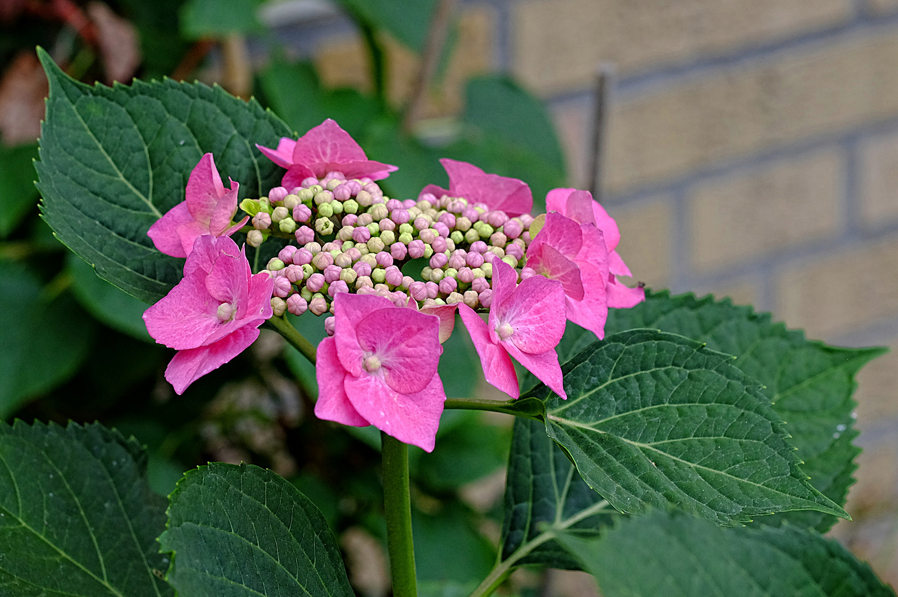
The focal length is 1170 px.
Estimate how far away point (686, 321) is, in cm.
43.2
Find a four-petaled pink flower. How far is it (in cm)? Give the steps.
Pixel: (210, 310)
Edges: (172, 385), (241, 250)
Size in the image = √((241 − 172)² + (385 − 250)²) = 152 px
Actual size ≈ 4.4 cm
Distance from the camera = focal length × actual size ÷ size in the image = 1170 × 4.4 ÷ 152 = 33.9 cm
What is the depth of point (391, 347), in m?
0.327
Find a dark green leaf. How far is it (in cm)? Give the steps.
Pixel: (675, 431)
Edges: (541, 386), (845, 516)
Size in the image = √((845 − 541)² + (516 − 386)²) = 331 px
Actual size ≈ 9.9 cm
Distance from the camera = focal length × actual size ÷ size in the image = 1170 × 9.9 ÷ 331 = 35.0 cm
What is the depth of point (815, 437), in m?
0.425
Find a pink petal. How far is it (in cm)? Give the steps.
Pixel: (398, 408)
Edges: (343, 386), (439, 424)
Size in the image = √((439 − 343)² + (424 − 386)²) = 103 px
Actual size ≈ 2.9 cm
Distance from the camera = focal length × actual size ÷ size in the image = 1170 × 2.9 ÷ 103 = 32.9 cm
